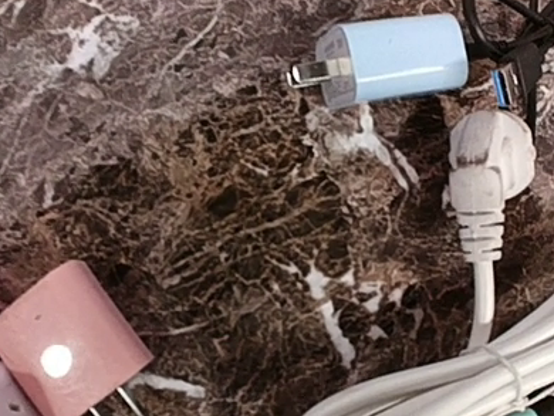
What depth does the camera see the surface at column 104, row 328 at? Round it.
=> Roughly 14 cm.
What depth does the camera see the surface at column 66, row 137 at? Round it.
=> Roughly 18 cm.
What depth does the camera see the surface at column 520, row 359 at? Round it.
=> Roughly 13 cm.
What depth does the camera see the surface at column 218, row 392 at? Round it.
=> Roughly 17 cm.
What depth does the camera see the surface at column 348, row 83 at? Round it.
=> Roughly 15 cm.
What depth does the camera see the surface at column 509, row 88 at? Round it.
=> Roughly 14 cm.
